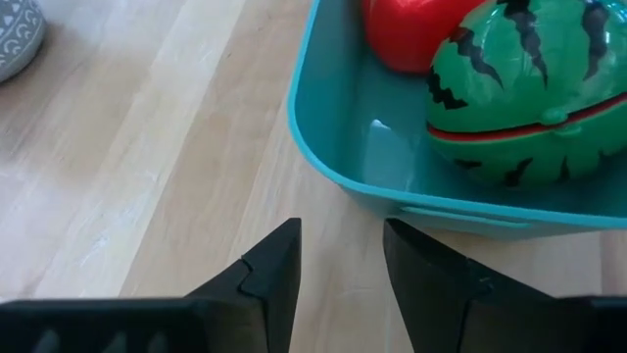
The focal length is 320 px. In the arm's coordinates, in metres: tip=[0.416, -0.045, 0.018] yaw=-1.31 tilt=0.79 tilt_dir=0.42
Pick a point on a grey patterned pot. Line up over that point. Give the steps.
Grey patterned pot: pixel (23, 24)
Where the gripper would land: (351, 252)
Gap right in the image ≈ -0.206 m
Gap up in the image ≈ 0.151 m
Image right, in the arm's axes = (cos(yaw), sin(yaw)) = (cos(-1.31), sin(-1.31)) = (0.258, -0.966)
Image up, in the arm's axes = (-sin(yaw), cos(yaw)) = (0.966, 0.258)
Move = gap right × image right + gap up × image up = -0.206 × (0.258, -0.966) + 0.151 × (0.966, 0.258) = (0.093, 0.238) m
New position = tip + move = (0.416, -0.045) + (0.093, 0.238) = (0.509, 0.193) m
Distance to move = √(0.093² + 0.238²) = 0.256 m
Already lined up (within 0.02 m)? 0.256 ≥ 0.02, so no
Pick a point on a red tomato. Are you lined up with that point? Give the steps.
Red tomato: pixel (397, 25)
Where the gripper would land: (351, 252)
Gap right in the image ≈ 0.025 m
Gap up in the image ≈ 0.083 m
Image right, in the arm's axes = (cos(yaw), sin(yaw)) = (cos(-1.31), sin(-1.31)) = (0.258, -0.966)
Image up, in the arm's axes = (-sin(yaw), cos(yaw)) = (0.966, 0.258)
Move = gap right × image right + gap up × image up = 0.025 × (0.258, -0.966) + 0.083 × (0.966, 0.258) = (0.087, -0.003) m
New position = tip + move = (0.416, -0.045) + (0.087, -0.003) = (0.503, -0.048) m
Distance to move = √(0.087² + (-0.003)²) = 0.087 m
Lined up (within 0.02 m)? 0.087 ≥ 0.02, so no
